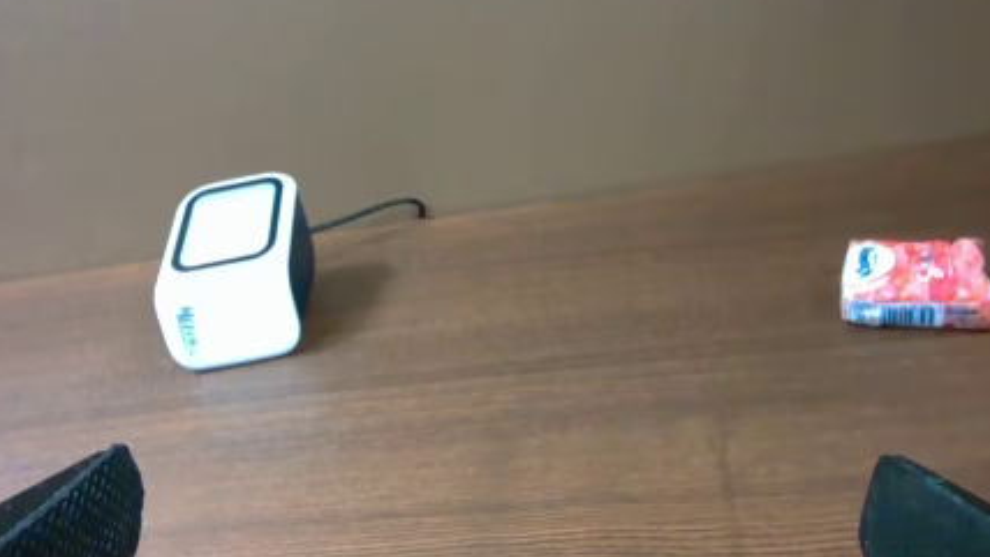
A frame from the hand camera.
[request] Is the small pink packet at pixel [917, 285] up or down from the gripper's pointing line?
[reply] down
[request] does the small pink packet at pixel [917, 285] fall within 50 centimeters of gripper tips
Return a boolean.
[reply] true
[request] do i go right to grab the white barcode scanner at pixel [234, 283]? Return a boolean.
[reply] false
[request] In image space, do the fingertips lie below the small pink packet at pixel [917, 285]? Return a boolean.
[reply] true
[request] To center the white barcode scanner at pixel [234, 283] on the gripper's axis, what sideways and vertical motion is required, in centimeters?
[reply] left 17.0 centimeters; down 16.3 centimeters
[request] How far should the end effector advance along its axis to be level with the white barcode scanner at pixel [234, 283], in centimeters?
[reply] ~33.6 centimeters
